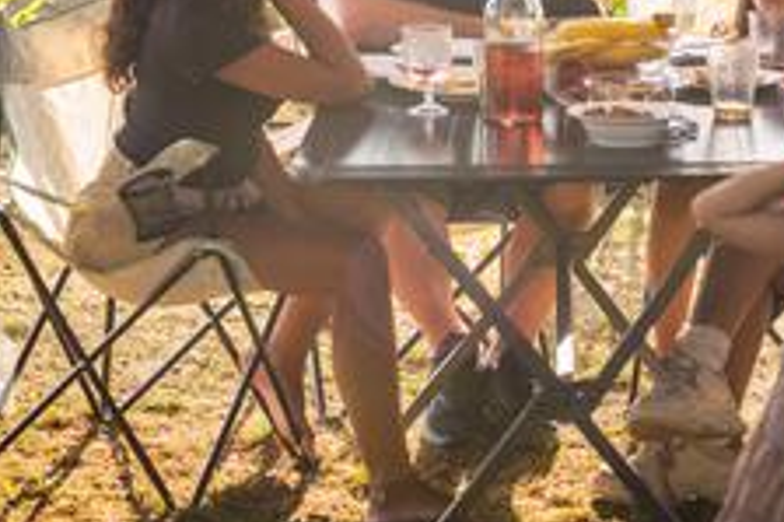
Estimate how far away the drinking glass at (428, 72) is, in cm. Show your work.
Opposite edges: (431, 24), (423, 117)
True size ≈ 14.7 cm
Size in the image = √((431 - 423)² + (117 - 24)²) = 93 px
Focal length ≈ 2410 px
Depth = focal length · true size / size in the image = 2410 · 14.7 / 93 = 380.9 cm
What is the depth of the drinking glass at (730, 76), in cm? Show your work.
Opposite edges: (733, 38), (733, 123)
True size ≈ 13.3 cm
Size in the image = 123 - 38 = 85 px
Depth = focal length · true size / size in the image = 2410 · 13.3 / 85 = 377.1 cm
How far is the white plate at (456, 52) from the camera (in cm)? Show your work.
Opposite edges: (391, 48), (480, 51)
True size ≈ 16.1 cm
Size in the image = √((480 - 391)² + (51 - 48)²) = 89 px
Depth = focal length · true size / size in the image = 2410 · 16.1 / 89 = 436.0 cm
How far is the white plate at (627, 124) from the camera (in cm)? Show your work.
Opposite edges: (570, 119), (671, 122)
True size ≈ 15.0 cm
Size in the image = √((671 - 570)² + (122 - 119)²) = 101 px
Depth = focal length · true size / size in the image = 2410 · 15.0 / 101 = 357.9 cm
